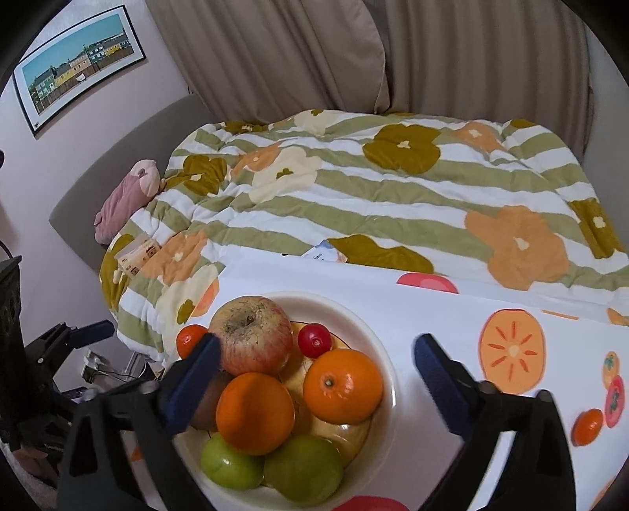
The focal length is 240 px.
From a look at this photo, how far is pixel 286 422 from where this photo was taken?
0.427 feet

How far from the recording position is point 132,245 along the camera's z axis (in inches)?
24.89

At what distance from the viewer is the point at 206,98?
1.09 metres

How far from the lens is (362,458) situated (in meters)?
0.13

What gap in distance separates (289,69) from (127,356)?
177.4 centimetres

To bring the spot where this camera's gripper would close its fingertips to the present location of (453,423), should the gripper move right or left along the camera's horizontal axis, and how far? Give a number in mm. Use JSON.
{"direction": "right", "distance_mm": 50}

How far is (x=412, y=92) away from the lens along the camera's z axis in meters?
0.80

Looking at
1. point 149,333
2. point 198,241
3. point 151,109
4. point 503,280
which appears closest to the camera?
point 503,280

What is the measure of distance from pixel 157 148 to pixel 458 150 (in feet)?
4.22

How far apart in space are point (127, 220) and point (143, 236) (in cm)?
17.9

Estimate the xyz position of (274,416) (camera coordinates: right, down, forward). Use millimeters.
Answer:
(-24, 91, 127)

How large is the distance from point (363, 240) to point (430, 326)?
36.1 centimetres

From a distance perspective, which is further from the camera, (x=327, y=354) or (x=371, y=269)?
(x=371, y=269)

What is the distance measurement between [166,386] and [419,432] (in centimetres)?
18.2

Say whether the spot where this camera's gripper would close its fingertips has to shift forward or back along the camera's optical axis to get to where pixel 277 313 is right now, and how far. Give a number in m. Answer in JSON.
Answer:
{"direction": "forward", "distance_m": 0.057}

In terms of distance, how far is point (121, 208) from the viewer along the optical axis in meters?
0.70

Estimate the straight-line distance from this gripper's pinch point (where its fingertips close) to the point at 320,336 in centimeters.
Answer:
5.9

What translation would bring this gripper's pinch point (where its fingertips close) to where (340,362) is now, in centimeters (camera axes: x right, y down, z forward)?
(1.6, 2.7, 2.5)

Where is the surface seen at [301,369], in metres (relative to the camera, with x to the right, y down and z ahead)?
(-0.012, 0.090, 0.202)

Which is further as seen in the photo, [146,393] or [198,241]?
[198,241]

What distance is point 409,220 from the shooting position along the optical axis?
51.8 centimetres

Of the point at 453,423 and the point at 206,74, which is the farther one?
the point at 206,74

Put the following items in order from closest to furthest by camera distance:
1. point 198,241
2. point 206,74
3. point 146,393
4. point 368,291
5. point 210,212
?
point 146,393, point 368,291, point 198,241, point 210,212, point 206,74

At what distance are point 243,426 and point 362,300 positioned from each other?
0.527 ft

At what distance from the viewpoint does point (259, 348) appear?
16.2cm

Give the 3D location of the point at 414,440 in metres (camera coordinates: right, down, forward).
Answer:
(0.080, 0.137, 0.145)

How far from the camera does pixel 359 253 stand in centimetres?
51.8
